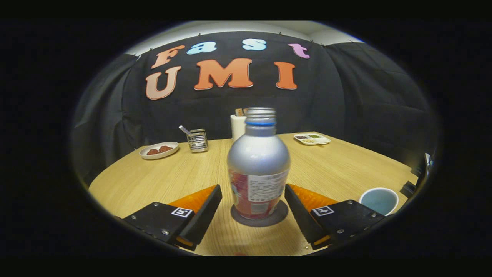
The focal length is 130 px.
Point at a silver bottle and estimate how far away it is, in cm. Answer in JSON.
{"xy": [258, 165], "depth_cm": 10.7}
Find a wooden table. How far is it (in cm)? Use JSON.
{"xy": [153, 181], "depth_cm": 24.9}
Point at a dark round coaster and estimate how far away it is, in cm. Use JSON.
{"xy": [259, 222], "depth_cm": 14.5}
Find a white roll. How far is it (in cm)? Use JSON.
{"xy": [238, 126], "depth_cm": 47.2}
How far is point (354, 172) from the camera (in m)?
0.236
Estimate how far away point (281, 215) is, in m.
0.155
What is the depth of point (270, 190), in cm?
11.8
